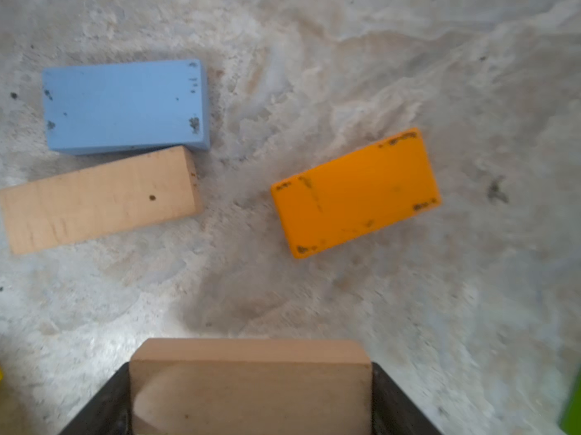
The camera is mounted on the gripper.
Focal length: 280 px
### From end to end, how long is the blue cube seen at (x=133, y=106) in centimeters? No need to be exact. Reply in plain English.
6 centimeters end to end.

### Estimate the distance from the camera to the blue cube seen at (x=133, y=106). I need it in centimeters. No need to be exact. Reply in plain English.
Estimated at 10 centimeters.

